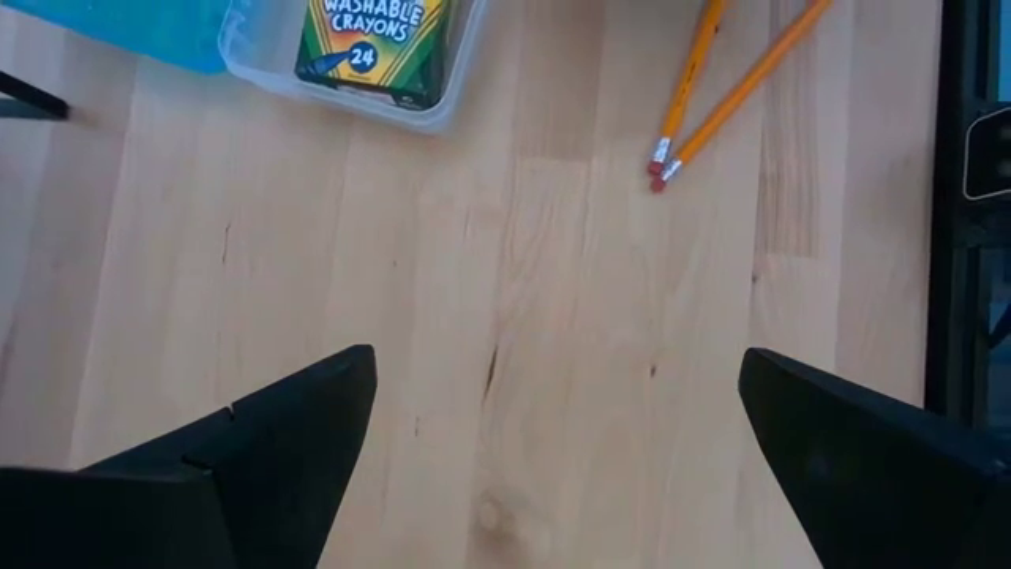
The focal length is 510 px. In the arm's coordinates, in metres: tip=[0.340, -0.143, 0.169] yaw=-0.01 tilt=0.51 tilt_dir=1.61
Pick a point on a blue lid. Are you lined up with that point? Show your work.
Blue lid: pixel (163, 29)
Where the gripper would land: (539, 375)
Offset right in the picture ≈ -0.205 m
Offset up in the picture ≈ 0.189 m
Picture right, in the arm's axes = (cos(yaw), sin(yaw)) = (cos(-0.01), sin(-0.01)) = (1.000, -0.010)
Picture up, in the arm's axes = (-sin(yaw), cos(yaw)) = (0.010, 1.000)
Move = offset right × picture right + offset up × picture up = -0.205 × (1.000, -0.010) + 0.189 × (0.010, 1.000) = (-0.203, 0.191) m
New position = tip + move = (0.340, -0.143) + (-0.203, 0.191) = (0.137, 0.048) m
Length of the move = √((-0.203)² + 0.191²) = 0.279 m
Lined up (within 0.02 m)? 0.279 ≥ 0.02, so no
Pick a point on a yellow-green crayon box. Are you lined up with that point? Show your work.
Yellow-green crayon box: pixel (373, 40)
Where the gripper would land: (539, 375)
Offset right in the picture ≈ -0.085 m
Offset up in the picture ≈ 0.171 m
Picture right, in the arm's axes = (cos(yaw), sin(yaw)) = (cos(-0.01), sin(-0.01)) = (1.000, -0.010)
Picture up, in the arm's axes = (-sin(yaw), cos(yaw)) = (0.010, 1.000)
Move = offset right × picture right + offset up × picture up = -0.085 × (1.000, -0.010) + 0.171 × (0.010, 1.000) = (-0.083, 0.172) m
New position = tip + move = (0.340, -0.143) + (-0.083, 0.172) = (0.257, 0.029) m
Length of the move = √((-0.083)² + 0.172²) = 0.191 m
Lined up (within 0.02 m)? 0.191 ≥ 0.02, so no
